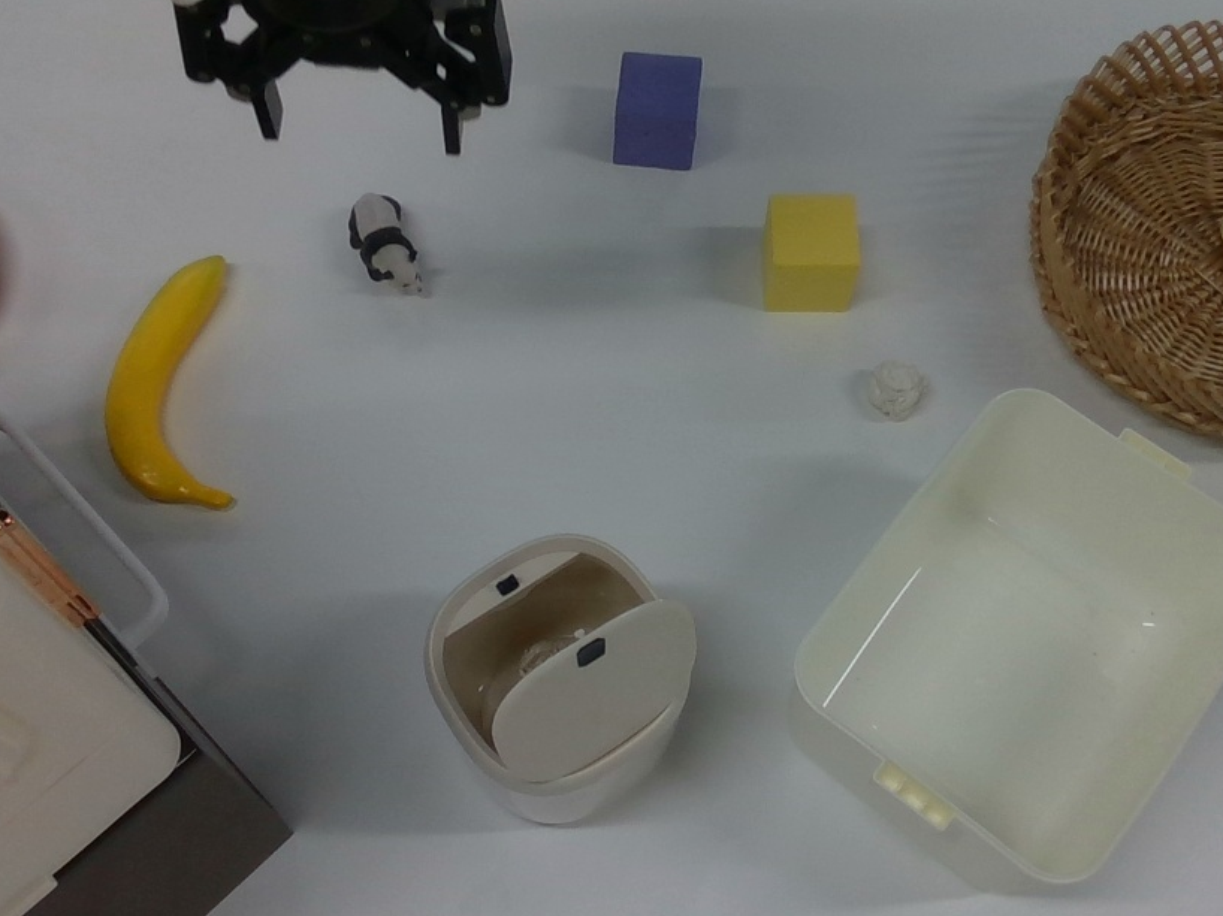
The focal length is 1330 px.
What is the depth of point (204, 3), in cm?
59.0
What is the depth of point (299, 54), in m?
0.608
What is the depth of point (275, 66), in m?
0.617
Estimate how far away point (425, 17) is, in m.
0.596
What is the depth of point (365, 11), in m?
0.560
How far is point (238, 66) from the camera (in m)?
0.636
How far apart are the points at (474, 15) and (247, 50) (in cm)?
12.6
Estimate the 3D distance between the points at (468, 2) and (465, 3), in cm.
0.2
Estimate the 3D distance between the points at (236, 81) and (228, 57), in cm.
1.2
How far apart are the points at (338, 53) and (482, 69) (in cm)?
6.6
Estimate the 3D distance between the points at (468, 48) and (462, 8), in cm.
1.9
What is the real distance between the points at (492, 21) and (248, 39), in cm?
12.3
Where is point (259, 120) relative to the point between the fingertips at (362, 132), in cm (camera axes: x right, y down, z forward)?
-4.7, -0.1, -2.2
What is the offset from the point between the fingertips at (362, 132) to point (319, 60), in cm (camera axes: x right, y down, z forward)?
-0.6, -1.7, -6.6
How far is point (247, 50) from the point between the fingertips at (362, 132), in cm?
7.0
